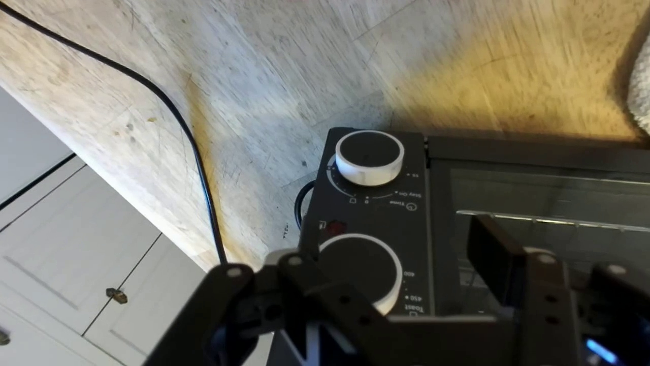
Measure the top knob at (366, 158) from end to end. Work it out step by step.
True span ~ 4.0 cm
Edge pixels: (335, 158), (402, 158)
Span in pixels = 402 - 335 = 67 px
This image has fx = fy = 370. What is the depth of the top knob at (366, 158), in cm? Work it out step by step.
Depth = focal length * true span / span in pixels = 370 * 4.0 / 67 = 22.1 cm
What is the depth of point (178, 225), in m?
0.412
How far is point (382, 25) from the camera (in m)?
0.254
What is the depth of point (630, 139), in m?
0.269
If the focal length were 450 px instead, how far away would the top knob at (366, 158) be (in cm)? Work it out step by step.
Depth = focal length * true span / span in pixels = 450 * 4.0 / 67 = 26.9 cm
